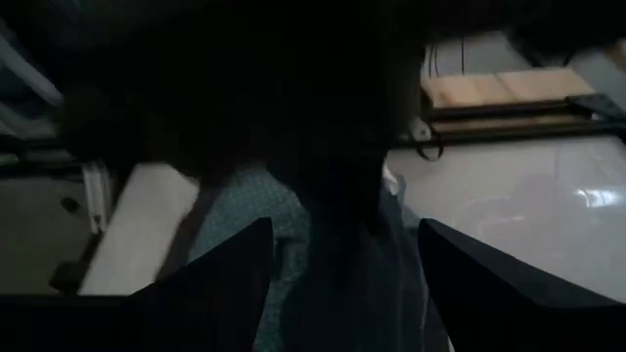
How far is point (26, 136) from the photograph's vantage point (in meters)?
0.50

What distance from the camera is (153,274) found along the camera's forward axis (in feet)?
1.16

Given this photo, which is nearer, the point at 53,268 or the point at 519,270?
the point at 519,270

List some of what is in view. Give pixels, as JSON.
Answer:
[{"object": "hanging dark cloth", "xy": [336, 196]}]

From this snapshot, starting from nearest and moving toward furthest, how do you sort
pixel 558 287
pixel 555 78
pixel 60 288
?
1. pixel 558 287
2. pixel 60 288
3. pixel 555 78

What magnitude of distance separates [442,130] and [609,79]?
0.33m

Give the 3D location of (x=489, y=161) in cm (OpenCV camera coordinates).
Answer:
(24.3, -2.2, 43.8)

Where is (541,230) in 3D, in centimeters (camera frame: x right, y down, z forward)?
(26.5, 6.1, 36.6)

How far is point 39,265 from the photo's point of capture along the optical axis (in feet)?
1.23

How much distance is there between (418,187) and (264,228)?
0.35 meters

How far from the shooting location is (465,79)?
553 millimetres

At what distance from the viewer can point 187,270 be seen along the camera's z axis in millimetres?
68

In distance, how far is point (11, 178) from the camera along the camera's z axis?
1.540 feet

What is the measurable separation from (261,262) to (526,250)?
1.204 ft

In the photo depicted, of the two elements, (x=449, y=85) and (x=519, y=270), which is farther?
(x=449, y=85)

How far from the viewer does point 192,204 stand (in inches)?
16.36

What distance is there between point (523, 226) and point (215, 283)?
40.8 cm

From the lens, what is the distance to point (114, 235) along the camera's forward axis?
1.280 feet
